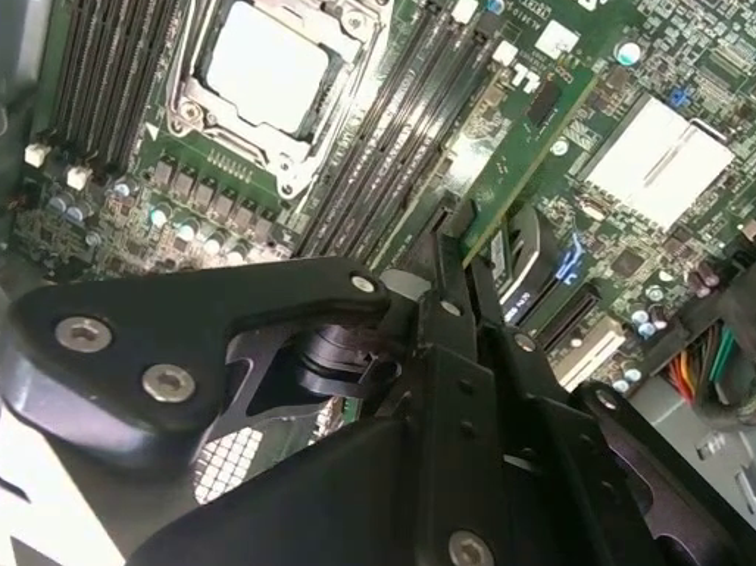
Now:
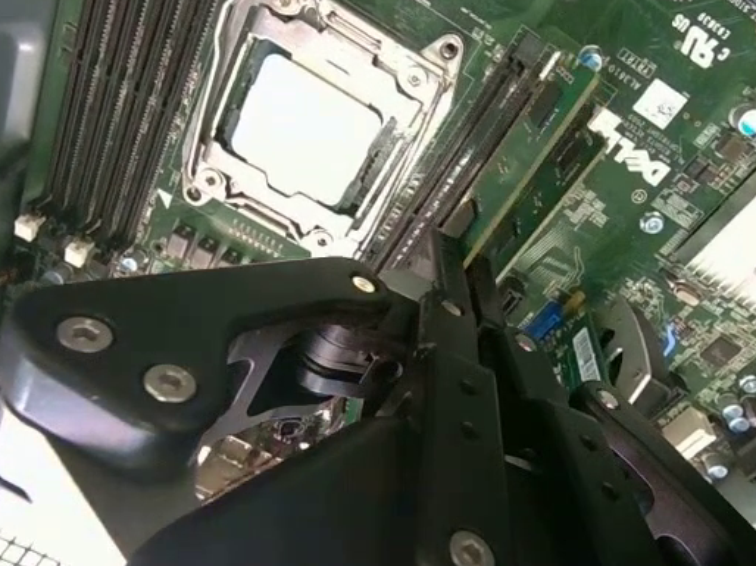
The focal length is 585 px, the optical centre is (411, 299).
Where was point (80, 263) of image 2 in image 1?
[80, 186]
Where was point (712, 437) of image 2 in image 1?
[622, 339]
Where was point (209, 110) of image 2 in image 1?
[188, 52]
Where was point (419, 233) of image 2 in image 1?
[367, 159]
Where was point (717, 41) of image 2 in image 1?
out of view
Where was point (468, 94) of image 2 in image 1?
[400, 36]
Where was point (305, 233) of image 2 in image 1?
[270, 159]
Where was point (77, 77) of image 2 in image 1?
[78, 23]
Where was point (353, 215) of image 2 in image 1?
[310, 142]
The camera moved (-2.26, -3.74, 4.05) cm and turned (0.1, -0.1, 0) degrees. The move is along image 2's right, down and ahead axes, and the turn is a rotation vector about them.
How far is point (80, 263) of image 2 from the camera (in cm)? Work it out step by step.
In image 1: (80, 186)
Lens distortion: small
With the camera's turn undone = (80, 186) rotated by (-0.1, 0.1, 0) degrees = (81, 187)
Shift in y = 187 − 263 = -76 px
Pixels from centre = 187 − 299 = -112 px
Depth = (focal length × move down − pixels from centre × move ahead) ÷ shift = (585 × (-3.74) − (-112) × 4.05) ÷ (-76) = (-2187.9 − (-453.6)) ÷ (-76) = -1734.3 ÷ (-76) = 22.8 cm
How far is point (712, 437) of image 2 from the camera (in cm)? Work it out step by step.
In image 1: (622, 339)
Lens distortion: small
With the camera's turn undone = (622, 339) rotated by (-0.1, 0.1, 0) degrees = (623, 340)
Shift in y = 340 − 437 = -97 px
Pixels from centre = 340 − 299 = 41 px
Depth = (focal length × move down − pixels from centre × move ahead) ÷ shift = (585 × (-3.74) − 41 × 4.05) ÷ (-97) = (-2187.9 − 166.05) ÷ (-97) = -2353.95 ÷ (-97) = 24.3 cm
